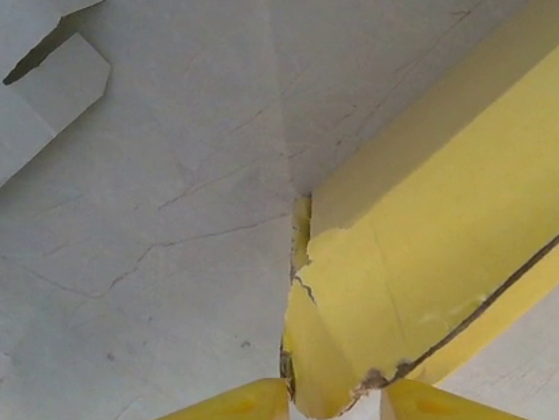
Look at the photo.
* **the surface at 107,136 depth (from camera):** 9.0 in
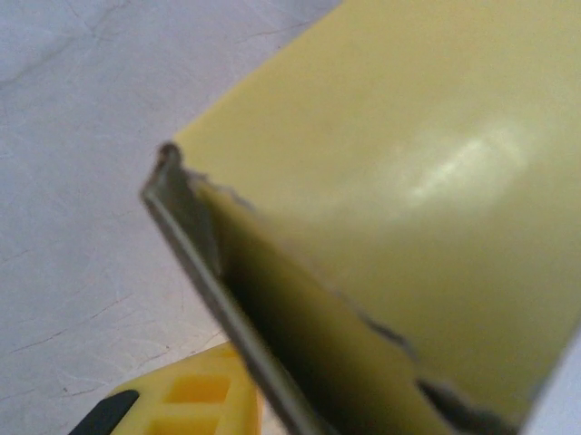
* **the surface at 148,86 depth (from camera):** 6.5 in
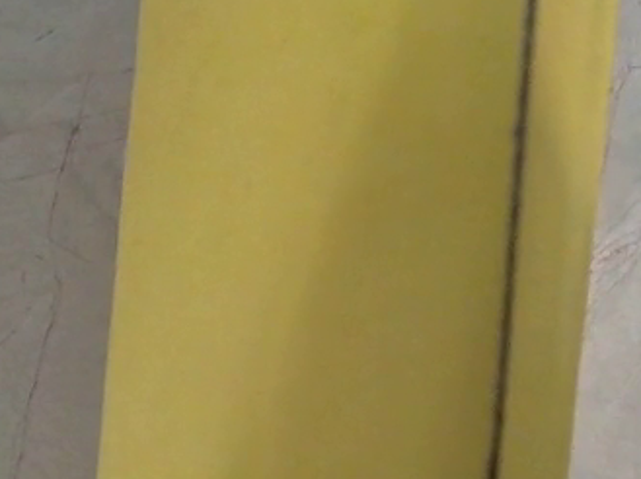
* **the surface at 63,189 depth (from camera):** 7.1 in
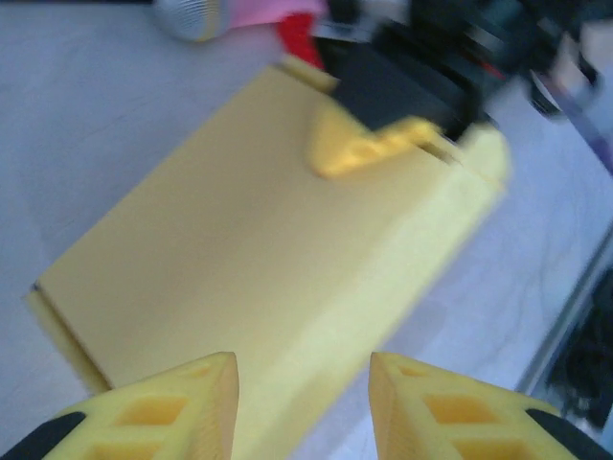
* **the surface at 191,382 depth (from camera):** 2.9 in
